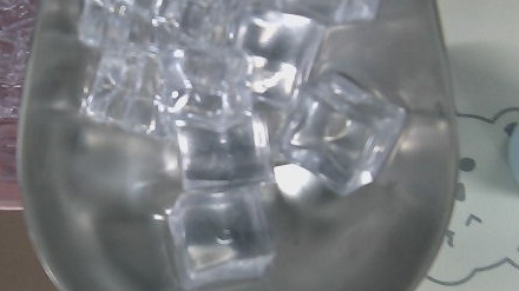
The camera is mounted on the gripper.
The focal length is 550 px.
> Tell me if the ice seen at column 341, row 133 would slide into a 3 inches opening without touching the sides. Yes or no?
Yes
